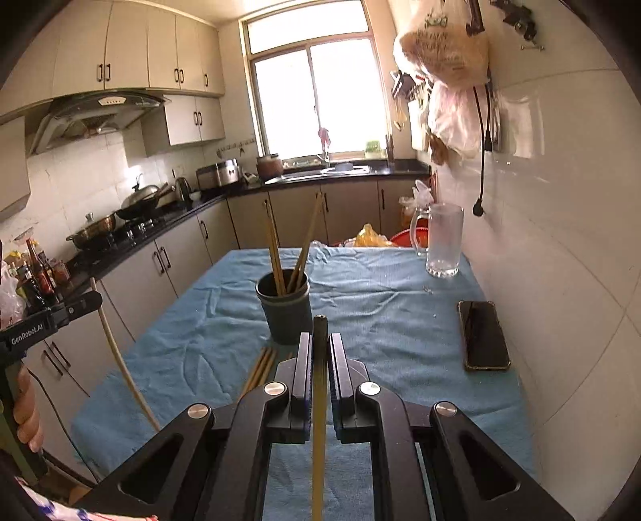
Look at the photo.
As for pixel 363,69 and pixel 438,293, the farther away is pixel 363,69.
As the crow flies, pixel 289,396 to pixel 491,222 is 734 mm.
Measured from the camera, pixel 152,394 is 309 mm away.
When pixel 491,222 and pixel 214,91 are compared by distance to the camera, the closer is pixel 491,222.
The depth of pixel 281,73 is 1647 mm.
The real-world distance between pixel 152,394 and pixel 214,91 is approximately 2297 mm.
